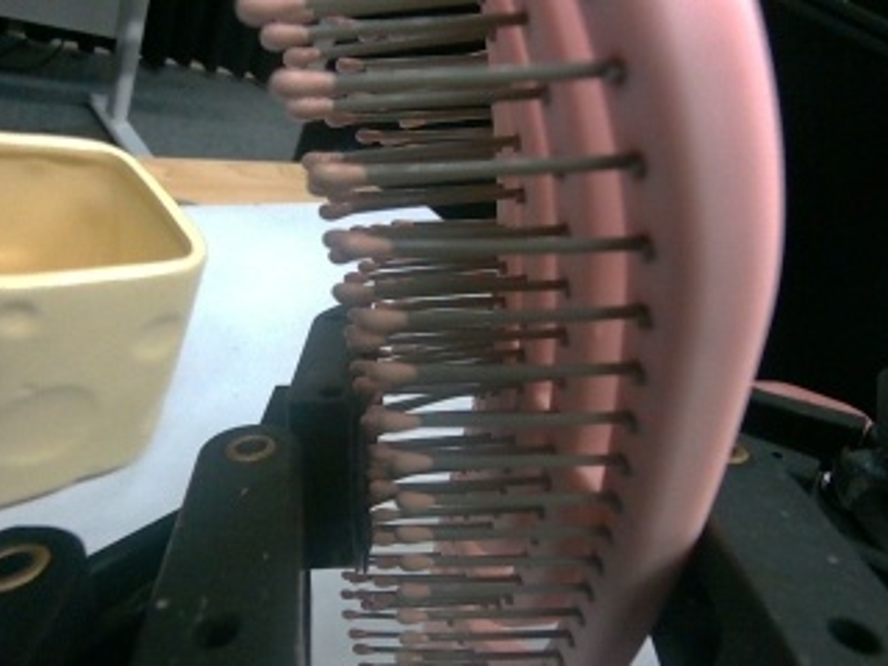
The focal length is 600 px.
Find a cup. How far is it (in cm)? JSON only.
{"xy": [40, 248], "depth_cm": 24.2}
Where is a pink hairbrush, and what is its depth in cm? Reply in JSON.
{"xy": [573, 312], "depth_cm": 6.0}
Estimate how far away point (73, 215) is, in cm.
23.9
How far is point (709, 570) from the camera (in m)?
0.063
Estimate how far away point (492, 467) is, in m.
0.070
